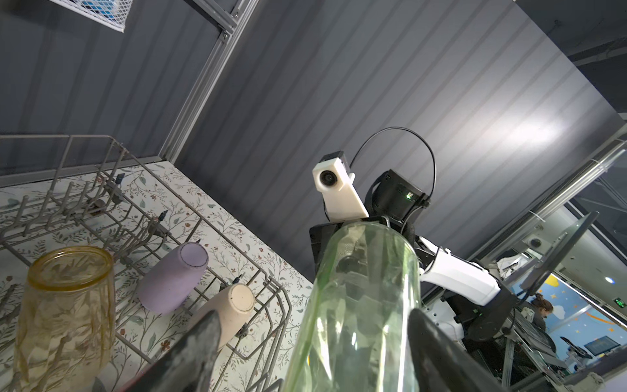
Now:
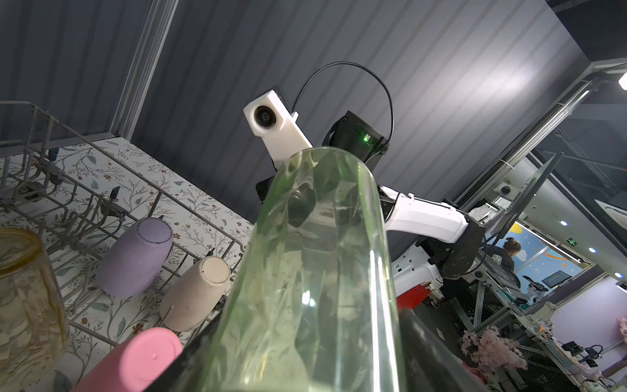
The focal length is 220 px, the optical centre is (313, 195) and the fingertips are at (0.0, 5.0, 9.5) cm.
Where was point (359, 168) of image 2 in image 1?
[405, 250]
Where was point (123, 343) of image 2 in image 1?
[153, 358]
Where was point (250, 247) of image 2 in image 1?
[309, 305]
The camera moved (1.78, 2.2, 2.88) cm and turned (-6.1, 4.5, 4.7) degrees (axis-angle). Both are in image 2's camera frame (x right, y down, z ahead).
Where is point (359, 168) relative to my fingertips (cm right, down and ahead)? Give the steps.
In image 1: (405, 250)
Lens distortion: small, but non-square pixels can throw off triangulation
Depth ~ 11.9 cm
Right of the camera = (x - centre x) * depth / focal length = (359 - 313) * 11.9 / 220 = 2.5 cm
Down from the camera = (y - centre y) * depth / focal length = (168 - 195) * 11.9 / 220 = -1.5 cm
Offset = (right, down, depth) - fingertips = (2.5, -1.5, 11.9) - (0.0, 5.0, 9.5) = (2.5, -6.5, 2.4) cm
Between the fingers? no
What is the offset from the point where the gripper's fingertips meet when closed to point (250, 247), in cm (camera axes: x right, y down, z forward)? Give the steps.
In image 1: (309, 305)
Lens distortion: small
With the camera's turn undone = (309, 305) rotated by (6.1, -4.5, -4.7) degrees = (300, 278)
Shift in x = 300 - 250 = 50 px
Pixels from centre = 300 - 313 = -13 px
Depth = (focal length * move right - pixels from centre * move ahead) / shift = (220 * 1.78 - (-13) * 2.88) / 50 = (391.6 - (-37.44)) / 50 = 429.04 / 50 = 8.6 cm
Right of the camera = (x - centre x) * depth / focal length = (250 - 313) * 8.6 / 220 = -2.5 cm
Down from the camera = (y - centre y) * depth / focal length = (247 - 195) * 8.6 / 220 = 2.0 cm
Offset = (right, down, depth) - fingertips = (-2.5, 2.0, 8.6) - (0.0, 5.0, 9.5) = (-2.5, -3.0, -0.9) cm
Between the fingers? no
